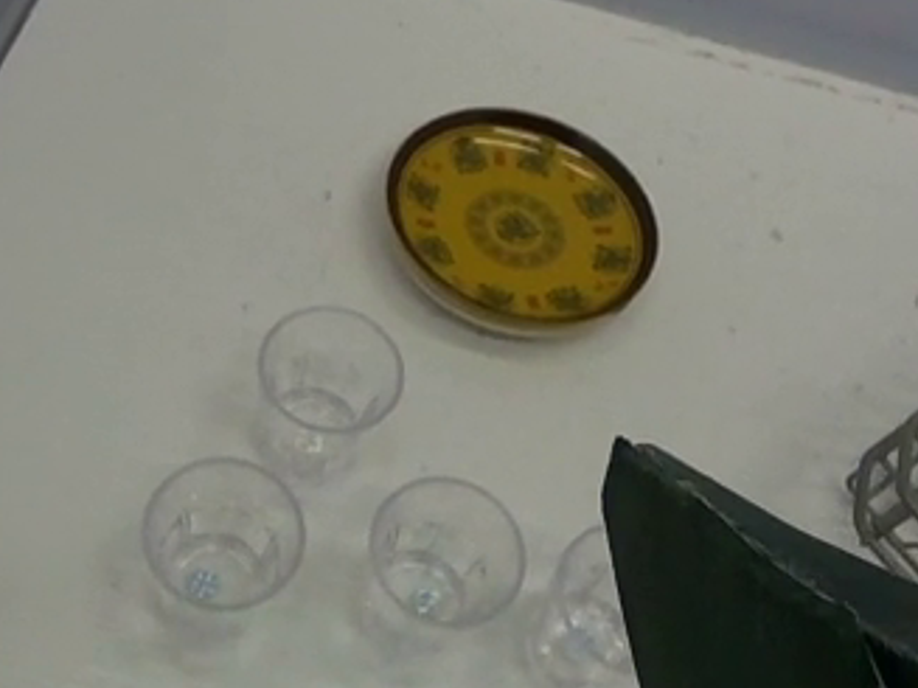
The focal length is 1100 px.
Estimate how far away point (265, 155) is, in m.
0.624
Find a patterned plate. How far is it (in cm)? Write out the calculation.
Location: (520, 217)
Edges: (394, 223), (652, 223)
Size in pixels = 652 - 394 = 258 px
Actual size: about 14.7 cm
Distance = focal length * actual size / size in pixels = 1100 * 14.7 / 258 = 62.7 cm
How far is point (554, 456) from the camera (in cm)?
54.6
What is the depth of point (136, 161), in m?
0.609
